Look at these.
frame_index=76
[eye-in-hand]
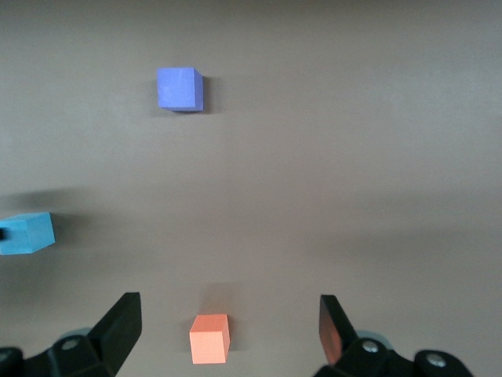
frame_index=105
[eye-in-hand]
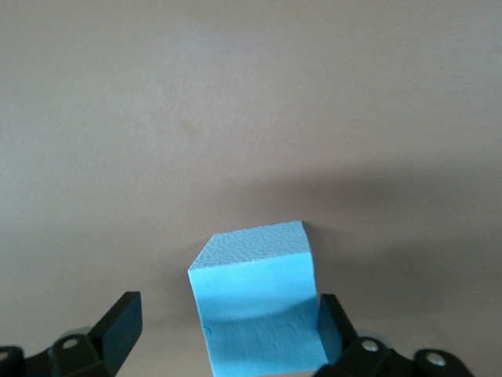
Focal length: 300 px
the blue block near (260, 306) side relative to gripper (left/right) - Right
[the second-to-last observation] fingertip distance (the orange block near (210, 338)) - 43 centimetres
